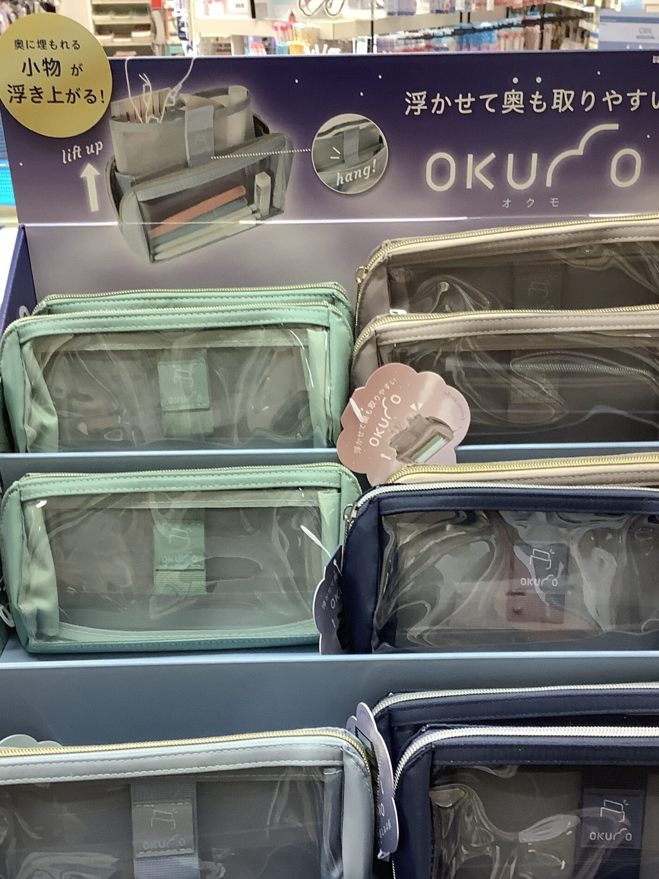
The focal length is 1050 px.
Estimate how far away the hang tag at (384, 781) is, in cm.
50.7
